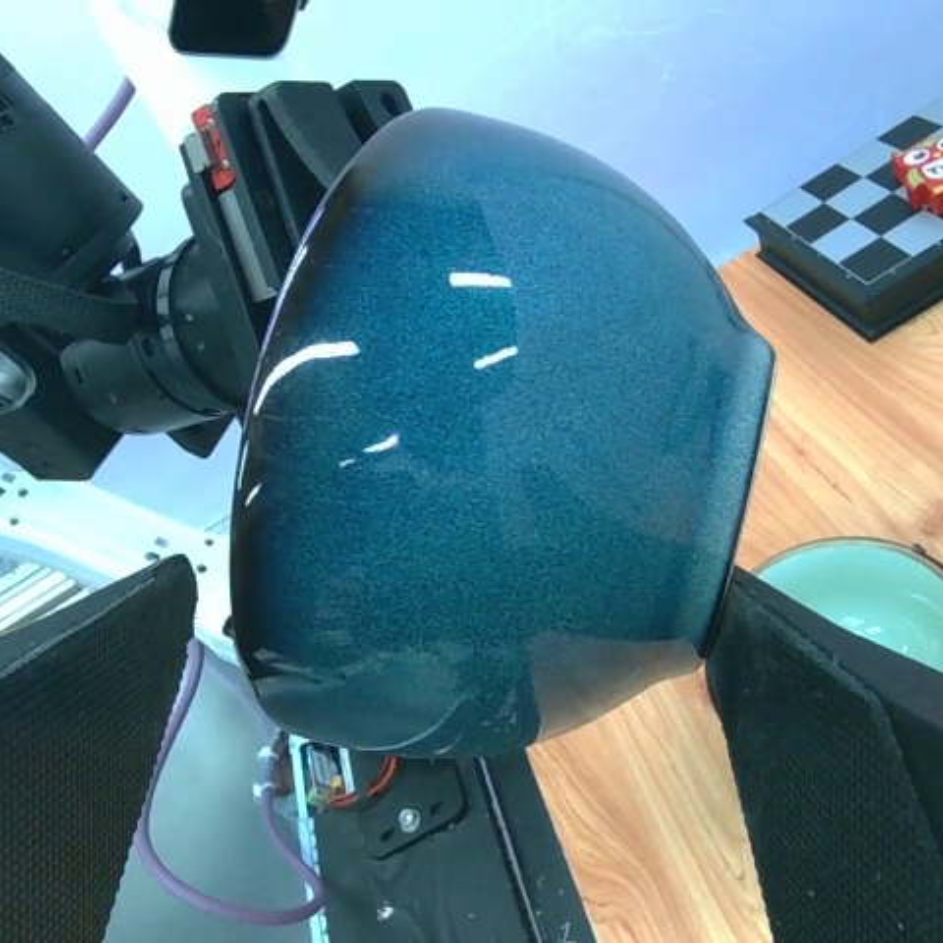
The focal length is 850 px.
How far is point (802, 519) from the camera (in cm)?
53.3
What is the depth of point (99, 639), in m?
0.113
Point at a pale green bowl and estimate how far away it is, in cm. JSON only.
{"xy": [871, 584], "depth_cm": 42.2}
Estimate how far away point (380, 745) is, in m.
0.127
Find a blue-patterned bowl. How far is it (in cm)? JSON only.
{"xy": [513, 388], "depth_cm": 11.0}
